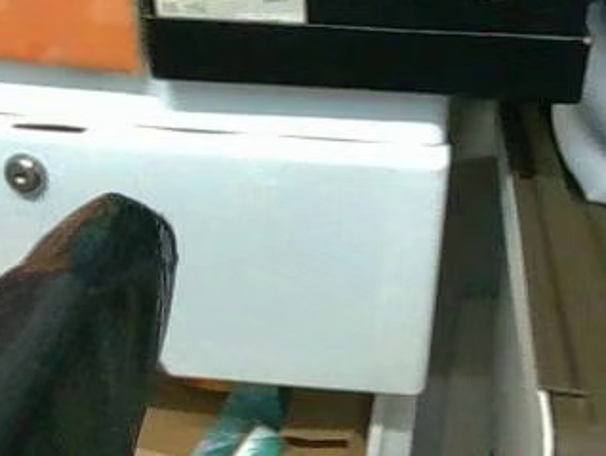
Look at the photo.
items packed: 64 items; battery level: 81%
**Question:** How far away from the viewer does the teal-and-white packet seen at (244,451) sit?
**Answer:** 55.3 cm

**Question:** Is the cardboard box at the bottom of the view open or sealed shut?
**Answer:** open

**Question:** Depth reading at pixel (136,426)?
**Answer:** 8.9 cm

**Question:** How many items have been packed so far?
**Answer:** 64 items

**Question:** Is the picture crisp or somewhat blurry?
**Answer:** somewhat blurry

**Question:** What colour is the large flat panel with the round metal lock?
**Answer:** white

